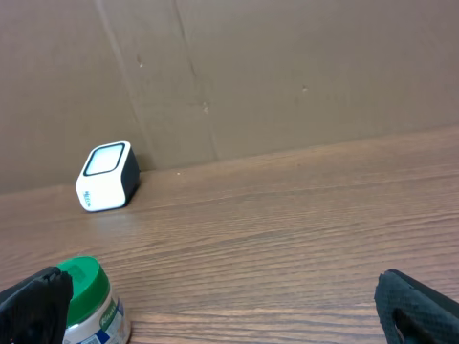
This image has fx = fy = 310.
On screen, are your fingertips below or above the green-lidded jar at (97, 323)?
The fingertips appear above the green-lidded jar at (97, 323) in the camera image.
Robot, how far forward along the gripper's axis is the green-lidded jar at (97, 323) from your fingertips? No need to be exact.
About 11 centimetres along the axis.
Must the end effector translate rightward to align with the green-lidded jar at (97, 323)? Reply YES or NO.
NO.
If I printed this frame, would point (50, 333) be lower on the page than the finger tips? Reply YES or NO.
YES.
